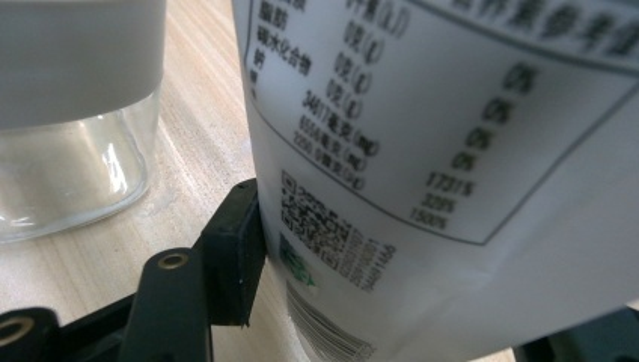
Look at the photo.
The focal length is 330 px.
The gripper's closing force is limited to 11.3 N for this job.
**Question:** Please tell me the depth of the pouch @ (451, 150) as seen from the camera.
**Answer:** Approx. 3.8 cm

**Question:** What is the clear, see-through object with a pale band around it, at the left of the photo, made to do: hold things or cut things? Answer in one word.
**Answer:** hold

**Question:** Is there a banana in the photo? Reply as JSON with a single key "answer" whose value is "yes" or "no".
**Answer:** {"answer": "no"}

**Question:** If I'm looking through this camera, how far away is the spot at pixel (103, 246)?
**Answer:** Approx. 13.5 cm

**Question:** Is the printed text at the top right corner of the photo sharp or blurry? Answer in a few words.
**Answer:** Somewhat blurry

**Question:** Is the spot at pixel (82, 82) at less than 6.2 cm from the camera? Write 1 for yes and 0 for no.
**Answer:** 0

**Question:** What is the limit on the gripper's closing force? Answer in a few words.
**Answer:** 11.3 N

